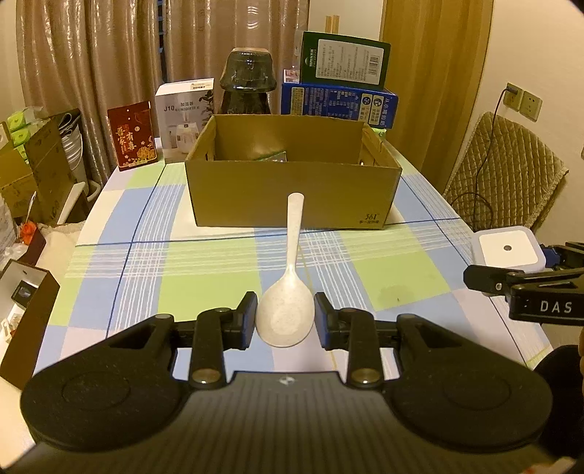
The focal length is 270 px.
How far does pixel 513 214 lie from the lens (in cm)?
66.8

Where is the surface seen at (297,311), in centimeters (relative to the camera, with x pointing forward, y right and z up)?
(15.0, 0.6, -4.5)

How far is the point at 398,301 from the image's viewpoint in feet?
1.170

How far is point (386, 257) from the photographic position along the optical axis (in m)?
0.422

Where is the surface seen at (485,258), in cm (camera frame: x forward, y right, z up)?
(16.6, 15.1, -2.0)

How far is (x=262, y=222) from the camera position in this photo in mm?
451

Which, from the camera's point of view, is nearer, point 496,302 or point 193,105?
point 496,302

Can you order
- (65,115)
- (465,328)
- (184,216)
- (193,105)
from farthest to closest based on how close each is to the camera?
1. (65,115)
2. (193,105)
3. (184,216)
4. (465,328)

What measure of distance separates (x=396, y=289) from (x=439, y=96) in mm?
801

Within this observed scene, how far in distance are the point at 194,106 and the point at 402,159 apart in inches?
21.97

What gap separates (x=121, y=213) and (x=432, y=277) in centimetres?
57.5

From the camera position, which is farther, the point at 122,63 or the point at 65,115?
the point at 122,63

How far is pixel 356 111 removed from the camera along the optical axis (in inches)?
22.74

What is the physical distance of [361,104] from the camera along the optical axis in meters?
0.565

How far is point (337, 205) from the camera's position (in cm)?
43.0

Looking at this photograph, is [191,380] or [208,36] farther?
[208,36]

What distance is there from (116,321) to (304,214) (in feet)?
1.083

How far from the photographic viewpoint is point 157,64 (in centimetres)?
114.2

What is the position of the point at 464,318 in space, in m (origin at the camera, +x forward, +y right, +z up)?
(0.329, 0.267, -0.129)

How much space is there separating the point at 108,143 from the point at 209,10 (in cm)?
97.5

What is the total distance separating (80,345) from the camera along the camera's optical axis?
0.262 m

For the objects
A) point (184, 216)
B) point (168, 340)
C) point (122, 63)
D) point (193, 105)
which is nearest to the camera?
point (168, 340)

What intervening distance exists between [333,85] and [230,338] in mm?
592
